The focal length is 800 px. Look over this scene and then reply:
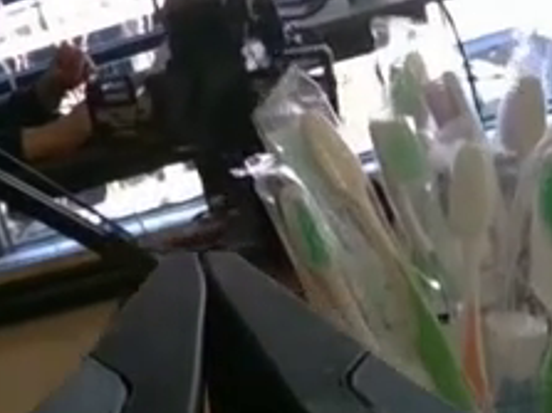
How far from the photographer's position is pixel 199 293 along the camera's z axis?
9.1 cm

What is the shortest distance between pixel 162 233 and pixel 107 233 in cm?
14.8

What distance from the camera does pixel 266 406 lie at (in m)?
0.077

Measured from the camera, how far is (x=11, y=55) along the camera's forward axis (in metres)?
3.528

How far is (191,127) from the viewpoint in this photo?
58.5cm

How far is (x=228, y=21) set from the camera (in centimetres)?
60.0

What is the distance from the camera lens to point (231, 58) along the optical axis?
588 mm

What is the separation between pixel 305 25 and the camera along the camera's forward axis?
1.140 m

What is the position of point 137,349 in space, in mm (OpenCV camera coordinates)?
(-13, 13, 75)

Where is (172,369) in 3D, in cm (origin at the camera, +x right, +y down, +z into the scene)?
(-0.9, 1.4, 7.2)

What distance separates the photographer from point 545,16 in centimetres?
366.5

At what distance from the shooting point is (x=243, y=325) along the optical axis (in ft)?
0.274

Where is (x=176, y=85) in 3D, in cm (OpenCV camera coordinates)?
(-7.4, -8.9, 58.2)
